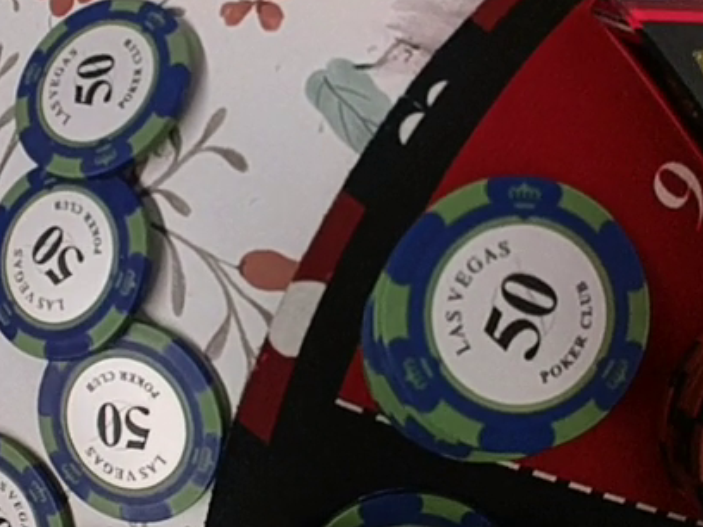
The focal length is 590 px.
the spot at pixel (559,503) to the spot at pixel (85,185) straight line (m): 0.107
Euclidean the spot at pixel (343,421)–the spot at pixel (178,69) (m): 0.072
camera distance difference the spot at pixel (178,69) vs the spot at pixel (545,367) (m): 0.026
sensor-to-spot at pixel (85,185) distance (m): 0.105
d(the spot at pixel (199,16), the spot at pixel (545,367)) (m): 0.092
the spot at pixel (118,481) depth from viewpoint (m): 0.103
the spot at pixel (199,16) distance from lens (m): 0.109
